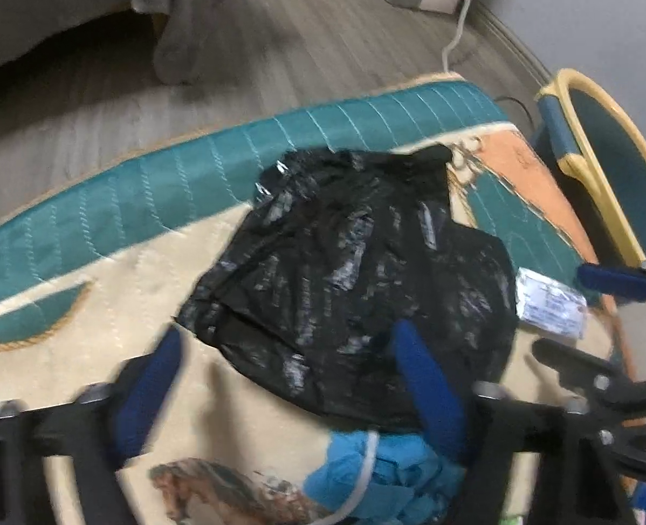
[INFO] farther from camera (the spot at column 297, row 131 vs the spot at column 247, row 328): spot at column 297, row 131
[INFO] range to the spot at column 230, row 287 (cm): 10.1
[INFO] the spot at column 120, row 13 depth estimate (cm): 53.4
